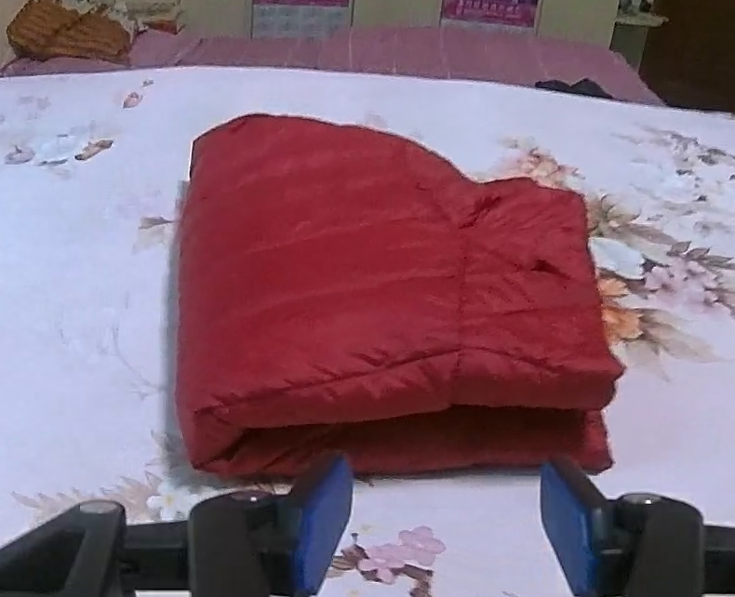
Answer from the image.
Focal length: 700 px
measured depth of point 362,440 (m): 0.33
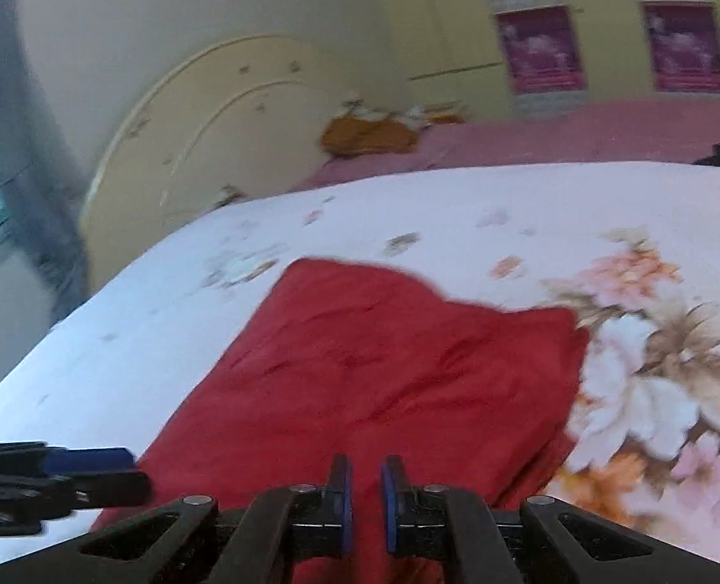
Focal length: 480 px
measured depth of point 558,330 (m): 0.28
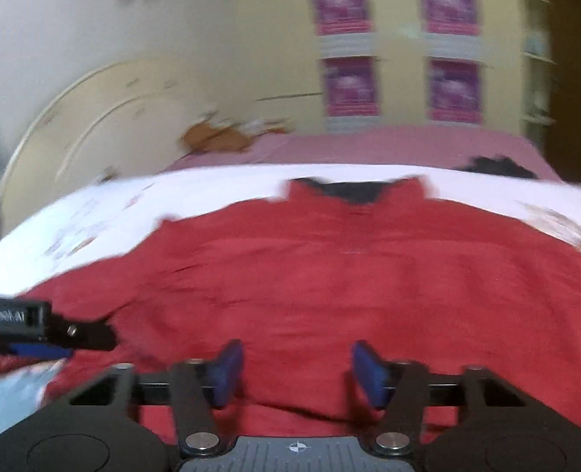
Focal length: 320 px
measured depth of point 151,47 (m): 1.40
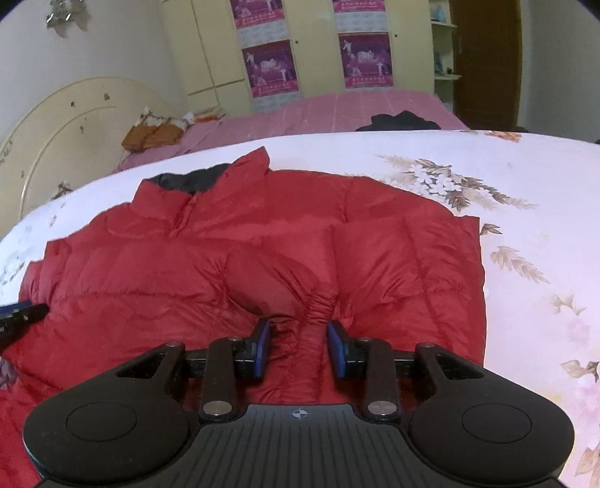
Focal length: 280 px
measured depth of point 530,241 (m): 0.18
